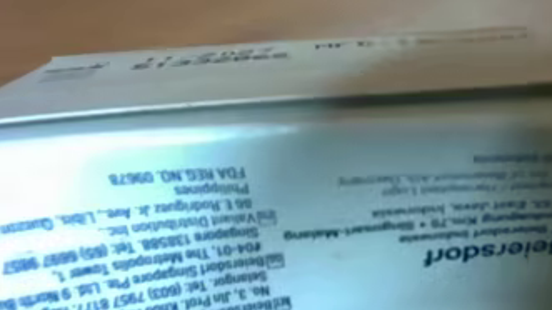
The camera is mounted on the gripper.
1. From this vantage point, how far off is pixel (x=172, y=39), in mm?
It's roughly 331 millimeters from the lens.
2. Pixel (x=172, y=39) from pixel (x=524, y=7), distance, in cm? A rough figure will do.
Roughly 20 centimeters in a straight line.
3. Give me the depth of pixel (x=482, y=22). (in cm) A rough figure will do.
About 26 centimeters from the camera.
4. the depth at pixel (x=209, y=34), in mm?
I'd say 322 millimeters.
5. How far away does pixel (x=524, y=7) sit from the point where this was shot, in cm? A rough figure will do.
It's roughly 25 centimeters from the lens.
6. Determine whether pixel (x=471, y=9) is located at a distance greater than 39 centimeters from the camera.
nope
